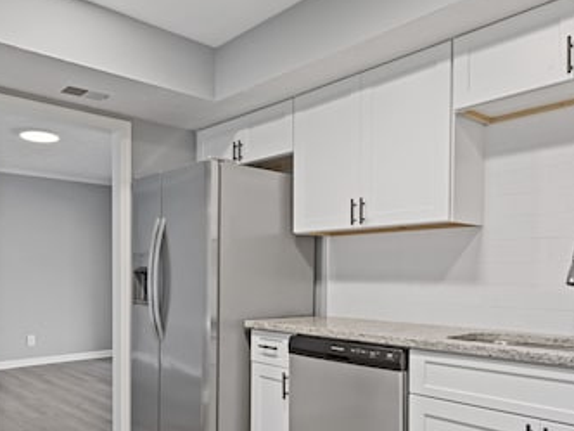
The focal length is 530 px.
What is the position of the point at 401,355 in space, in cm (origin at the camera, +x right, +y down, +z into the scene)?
(46, 57, 218)

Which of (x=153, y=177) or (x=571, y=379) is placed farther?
(x=153, y=177)

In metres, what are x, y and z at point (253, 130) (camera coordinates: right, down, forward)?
(-0.23, -0.53, 3.50)

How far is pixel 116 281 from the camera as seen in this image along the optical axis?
351 cm

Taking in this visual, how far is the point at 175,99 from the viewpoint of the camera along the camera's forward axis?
326cm

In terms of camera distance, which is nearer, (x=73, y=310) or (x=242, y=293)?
(x=242, y=293)

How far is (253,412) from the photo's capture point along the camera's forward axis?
288cm

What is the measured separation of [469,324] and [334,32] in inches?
60.3

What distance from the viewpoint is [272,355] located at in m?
2.81

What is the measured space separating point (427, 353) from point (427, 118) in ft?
3.55

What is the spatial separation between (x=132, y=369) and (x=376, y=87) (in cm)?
227

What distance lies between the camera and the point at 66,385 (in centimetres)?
520

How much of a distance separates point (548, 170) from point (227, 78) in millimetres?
1775

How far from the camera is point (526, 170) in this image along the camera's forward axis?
100 inches

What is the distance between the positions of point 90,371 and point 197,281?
3.85 meters

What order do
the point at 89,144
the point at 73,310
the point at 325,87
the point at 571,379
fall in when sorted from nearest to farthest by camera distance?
the point at 571,379, the point at 325,87, the point at 89,144, the point at 73,310

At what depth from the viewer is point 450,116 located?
8.24ft

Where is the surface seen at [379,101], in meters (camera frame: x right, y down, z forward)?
(0.44, -0.55, 2.80)

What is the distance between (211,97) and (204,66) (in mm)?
184

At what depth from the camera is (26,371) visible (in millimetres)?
5852

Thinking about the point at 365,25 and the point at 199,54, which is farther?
the point at 199,54

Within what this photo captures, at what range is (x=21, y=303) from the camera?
6160 millimetres

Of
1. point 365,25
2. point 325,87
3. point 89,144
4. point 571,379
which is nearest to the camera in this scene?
point 571,379
